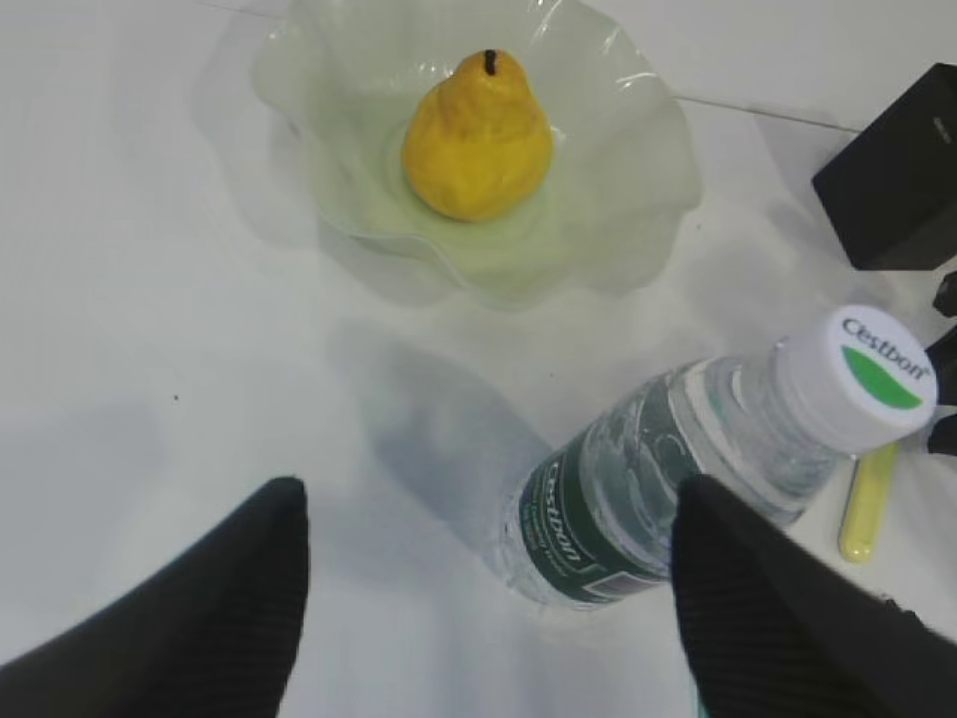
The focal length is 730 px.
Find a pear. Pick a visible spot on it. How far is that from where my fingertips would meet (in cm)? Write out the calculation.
Where the fingertips would meet: pixel (493, 529), depth ~ 12.0 cm
Pear: pixel (476, 139), depth ~ 32.9 cm
Forward = object depth - fingertip depth = 32.9 - 12.0 = 20.9 cm
Right of the fingertips ~ -0.4 cm
Down from the fingertips ~ -11.9 cm
Straight-line distance = sqrt(forward**2 + right**2 + down**2) = sqrt(20.9**2 + (-0.4)**2 + (-11.9)**2) = 24.1 cm
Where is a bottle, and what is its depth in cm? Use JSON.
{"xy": [703, 449], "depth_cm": 19.7}
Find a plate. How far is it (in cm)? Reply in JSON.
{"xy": [642, 180], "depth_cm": 39.6}
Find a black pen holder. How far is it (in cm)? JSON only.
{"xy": [906, 189], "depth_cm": 43.1}
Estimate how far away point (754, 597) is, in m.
0.089
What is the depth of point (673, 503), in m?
0.207
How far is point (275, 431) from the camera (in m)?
0.297
